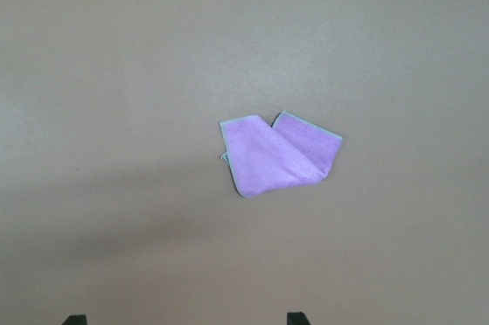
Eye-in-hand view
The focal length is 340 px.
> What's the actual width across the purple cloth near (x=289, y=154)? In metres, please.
0.115 metres
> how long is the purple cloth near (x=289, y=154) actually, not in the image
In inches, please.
7.8 inches
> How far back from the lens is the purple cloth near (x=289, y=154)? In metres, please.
0.561 metres
